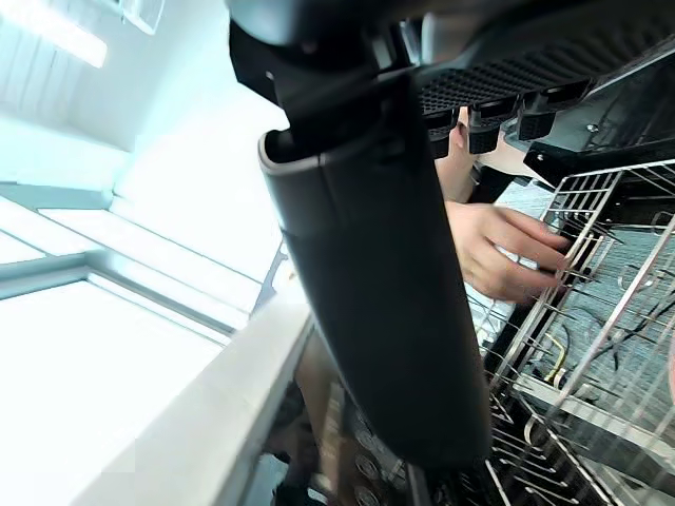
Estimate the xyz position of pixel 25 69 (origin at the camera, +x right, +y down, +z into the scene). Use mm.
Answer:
(-1708, -1004, 1649)

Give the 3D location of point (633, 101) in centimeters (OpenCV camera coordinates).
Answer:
(20.1, -10.8, 22.0)

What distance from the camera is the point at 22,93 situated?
5.565 feet

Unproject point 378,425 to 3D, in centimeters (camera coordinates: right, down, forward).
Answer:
(0.7, 3.8, 7.2)

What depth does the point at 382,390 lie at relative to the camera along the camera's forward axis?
6.8 centimetres

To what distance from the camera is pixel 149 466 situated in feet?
0.50

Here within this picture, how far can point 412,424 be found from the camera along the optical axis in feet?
0.24

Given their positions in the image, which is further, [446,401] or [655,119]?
[655,119]

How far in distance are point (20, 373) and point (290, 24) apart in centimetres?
215.5

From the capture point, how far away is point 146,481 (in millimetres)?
144

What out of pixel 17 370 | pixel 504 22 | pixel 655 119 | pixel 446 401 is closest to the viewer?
pixel 504 22

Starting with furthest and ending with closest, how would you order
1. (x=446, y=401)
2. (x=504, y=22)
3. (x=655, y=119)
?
(x=655, y=119)
(x=446, y=401)
(x=504, y=22)

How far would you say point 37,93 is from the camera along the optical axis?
176.4 cm

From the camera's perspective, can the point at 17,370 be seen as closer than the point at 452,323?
No

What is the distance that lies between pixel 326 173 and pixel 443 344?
4.0cm

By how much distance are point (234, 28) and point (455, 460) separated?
9.6 centimetres

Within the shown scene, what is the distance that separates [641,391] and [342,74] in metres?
0.34

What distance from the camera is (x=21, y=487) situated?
102.4 cm

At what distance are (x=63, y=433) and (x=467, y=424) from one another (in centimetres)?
183.1

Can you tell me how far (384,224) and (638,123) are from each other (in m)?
0.30

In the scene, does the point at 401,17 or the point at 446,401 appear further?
the point at 446,401

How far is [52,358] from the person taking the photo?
1621 mm

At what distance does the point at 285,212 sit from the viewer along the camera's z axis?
0.06 meters
